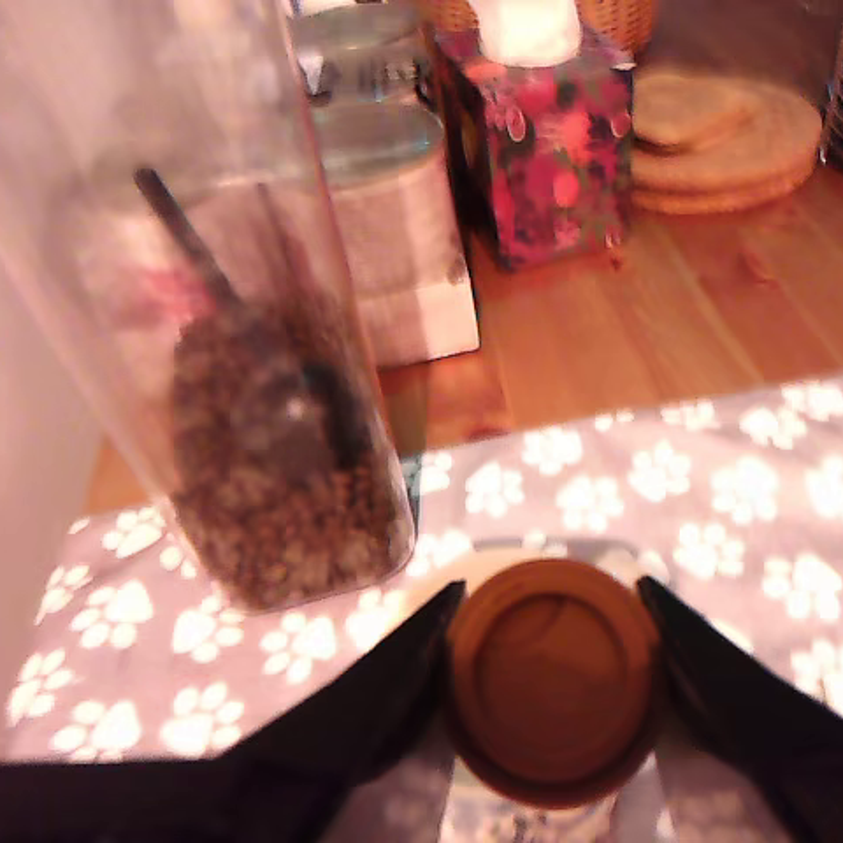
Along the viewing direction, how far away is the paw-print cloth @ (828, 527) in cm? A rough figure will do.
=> 36
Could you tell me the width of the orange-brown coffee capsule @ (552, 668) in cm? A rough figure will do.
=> 3
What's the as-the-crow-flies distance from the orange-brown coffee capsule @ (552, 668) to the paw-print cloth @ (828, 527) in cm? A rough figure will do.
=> 29
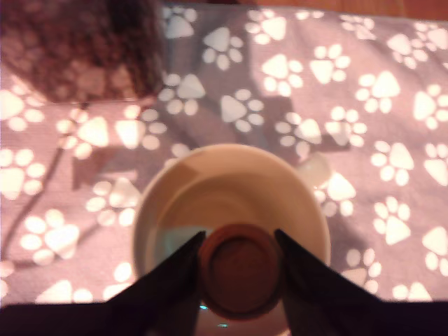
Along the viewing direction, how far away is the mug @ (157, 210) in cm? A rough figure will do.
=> 15
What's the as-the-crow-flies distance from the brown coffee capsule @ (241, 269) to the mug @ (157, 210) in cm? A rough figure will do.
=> 7
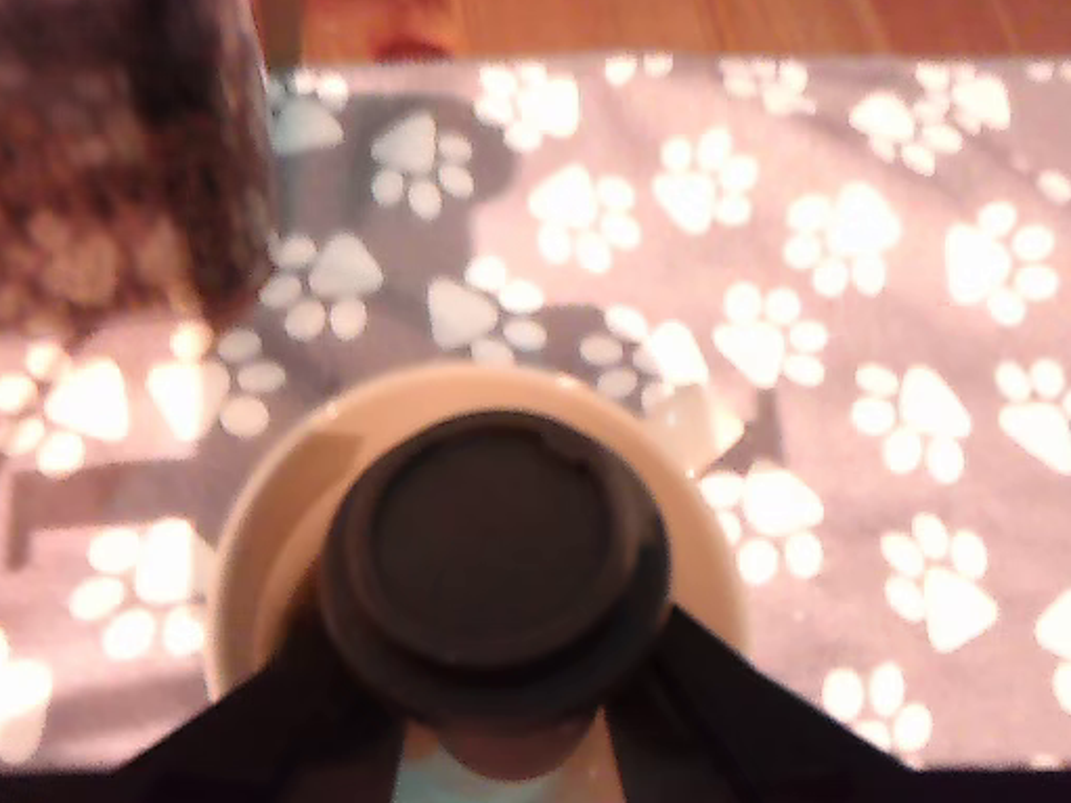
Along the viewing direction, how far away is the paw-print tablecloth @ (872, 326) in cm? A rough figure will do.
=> 26
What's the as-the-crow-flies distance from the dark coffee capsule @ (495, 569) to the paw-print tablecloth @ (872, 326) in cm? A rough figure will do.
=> 21
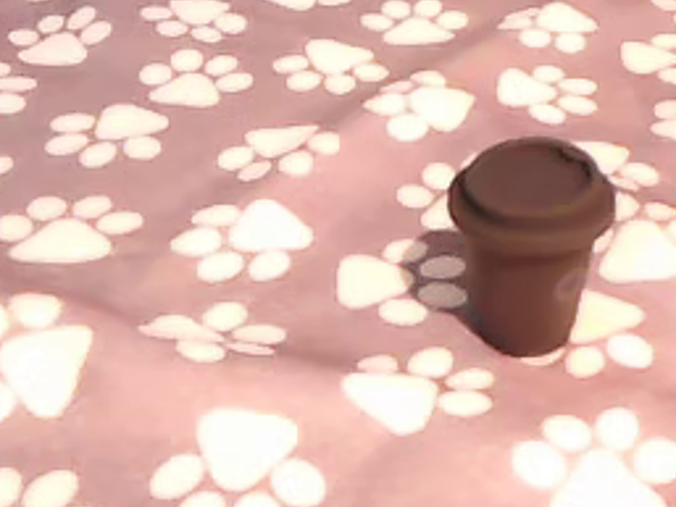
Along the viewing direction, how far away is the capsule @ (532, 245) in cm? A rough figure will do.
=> 24
